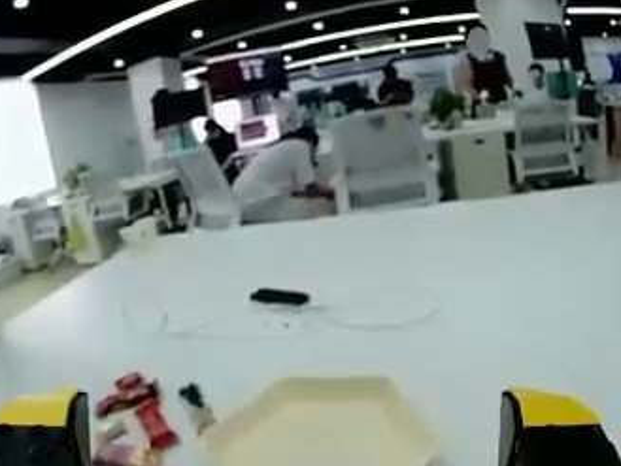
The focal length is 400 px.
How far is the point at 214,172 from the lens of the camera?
1966 millimetres

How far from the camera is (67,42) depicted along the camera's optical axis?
4068 millimetres

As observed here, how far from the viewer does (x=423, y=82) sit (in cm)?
484.3

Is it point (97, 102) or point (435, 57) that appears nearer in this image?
point (435, 57)

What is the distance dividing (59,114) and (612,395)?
21.218 ft

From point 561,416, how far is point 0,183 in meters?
5.761

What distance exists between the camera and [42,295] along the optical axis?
3190mm

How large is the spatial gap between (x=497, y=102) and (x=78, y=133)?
18.732 ft

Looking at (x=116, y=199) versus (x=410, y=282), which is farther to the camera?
(x=116, y=199)

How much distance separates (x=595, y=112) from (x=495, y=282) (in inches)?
187.55

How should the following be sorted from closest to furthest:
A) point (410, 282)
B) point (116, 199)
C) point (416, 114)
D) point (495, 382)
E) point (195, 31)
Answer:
point (495, 382) → point (410, 282) → point (416, 114) → point (116, 199) → point (195, 31)

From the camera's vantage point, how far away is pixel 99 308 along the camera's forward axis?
0.784m

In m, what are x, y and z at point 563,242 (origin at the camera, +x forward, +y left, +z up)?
(0.666, -0.491, -0.025)

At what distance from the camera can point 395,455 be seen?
0.318 m

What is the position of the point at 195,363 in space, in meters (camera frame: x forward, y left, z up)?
(0.537, 0.163, -0.189)

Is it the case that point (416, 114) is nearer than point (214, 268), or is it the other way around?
point (214, 268)

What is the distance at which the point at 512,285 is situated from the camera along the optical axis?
1.874ft

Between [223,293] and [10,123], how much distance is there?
5.466m

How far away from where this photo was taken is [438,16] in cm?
475.7

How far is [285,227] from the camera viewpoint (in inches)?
45.12

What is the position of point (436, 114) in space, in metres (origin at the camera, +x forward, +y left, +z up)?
(2.957, -1.007, 0.928)

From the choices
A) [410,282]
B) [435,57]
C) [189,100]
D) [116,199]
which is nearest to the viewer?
[410,282]

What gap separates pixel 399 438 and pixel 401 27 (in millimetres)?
5563
